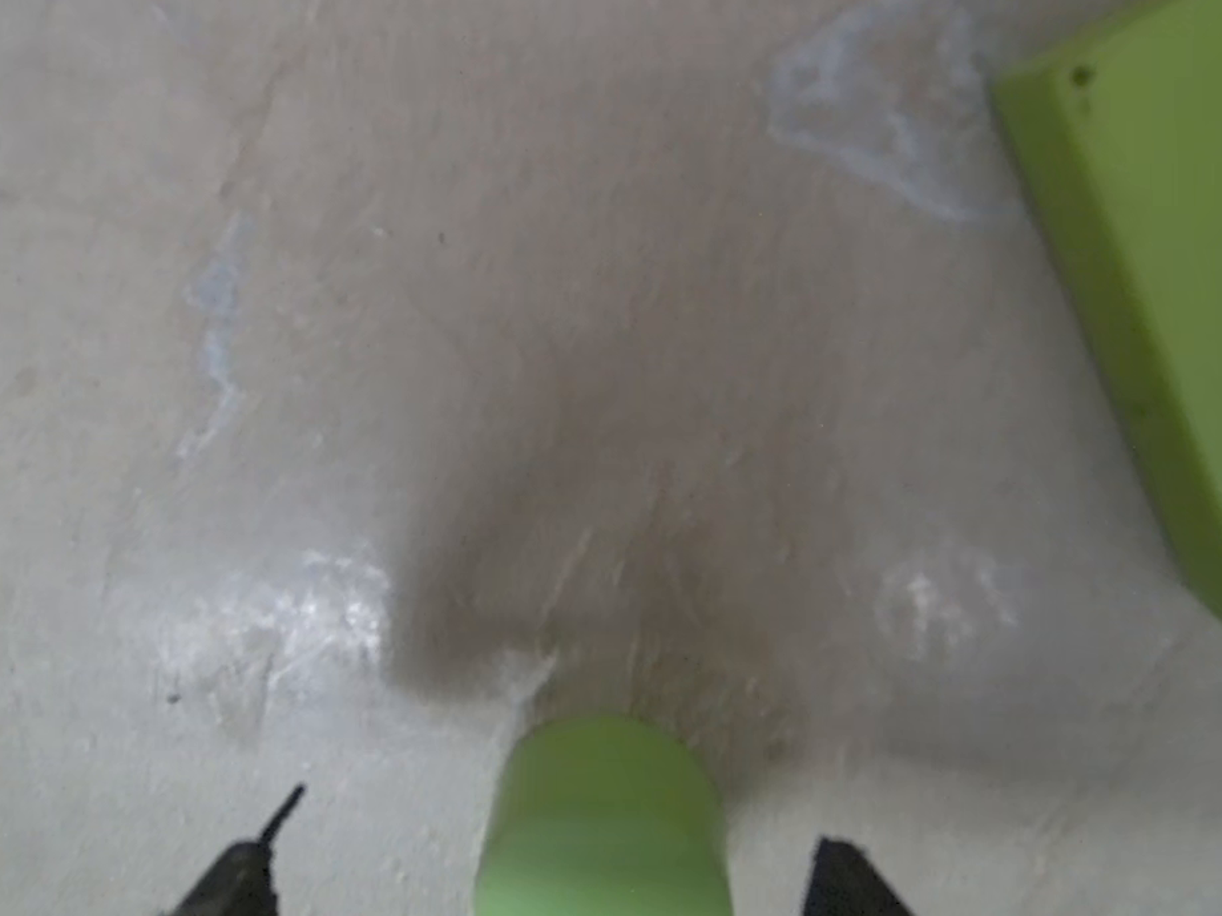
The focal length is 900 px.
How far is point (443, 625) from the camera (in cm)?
11.4
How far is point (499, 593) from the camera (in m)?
0.112
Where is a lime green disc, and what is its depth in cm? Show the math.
Location: (604, 903)
Edges: (475, 886), (723, 859)
Apparent size = √((723 − 475)² + (886 − 859)²) = 249 px
Real size ≈ 2.8 cm
Depth = focal length × real size / apparent size = 900 × 2.8 / 249 = 10.1 cm
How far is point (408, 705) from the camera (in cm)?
11.8
